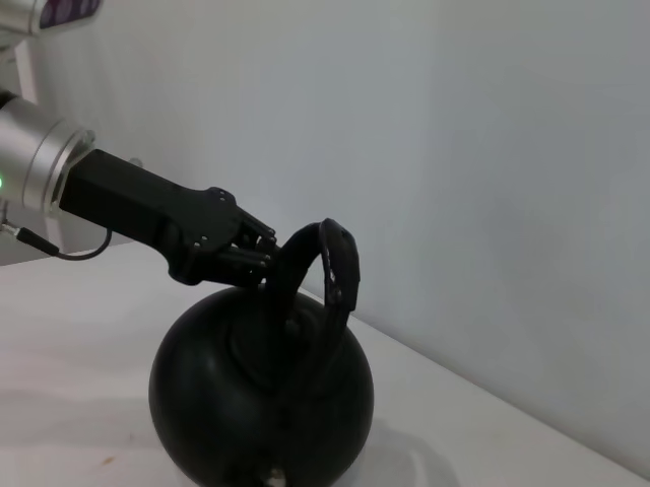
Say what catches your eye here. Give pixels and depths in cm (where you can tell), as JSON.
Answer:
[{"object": "pale wall", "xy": [488, 152], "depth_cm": 43.1}, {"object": "pot", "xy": [259, 390], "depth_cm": 30.9}, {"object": "handle", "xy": [335, 266]}]

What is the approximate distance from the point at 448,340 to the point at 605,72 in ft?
0.785

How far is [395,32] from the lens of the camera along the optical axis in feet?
1.545

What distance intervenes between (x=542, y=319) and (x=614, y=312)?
53 millimetres

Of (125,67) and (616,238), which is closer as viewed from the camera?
(616,238)

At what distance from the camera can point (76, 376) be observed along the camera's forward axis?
1.631 ft

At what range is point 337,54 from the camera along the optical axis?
528 mm

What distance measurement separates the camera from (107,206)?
34.8 centimetres

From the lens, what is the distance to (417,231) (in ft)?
1.650

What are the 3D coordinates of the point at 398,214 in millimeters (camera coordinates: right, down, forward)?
(56, -26, 515)

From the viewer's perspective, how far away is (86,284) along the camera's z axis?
67.4cm

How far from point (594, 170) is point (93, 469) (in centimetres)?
36.2

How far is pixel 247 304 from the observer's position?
0.340 m

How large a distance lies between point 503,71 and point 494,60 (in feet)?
0.034

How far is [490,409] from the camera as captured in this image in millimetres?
454

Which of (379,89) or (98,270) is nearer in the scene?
(379,89)

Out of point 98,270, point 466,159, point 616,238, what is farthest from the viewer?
point 98,270

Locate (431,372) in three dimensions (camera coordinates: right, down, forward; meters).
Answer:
(0.080, 0.104, 0.499)
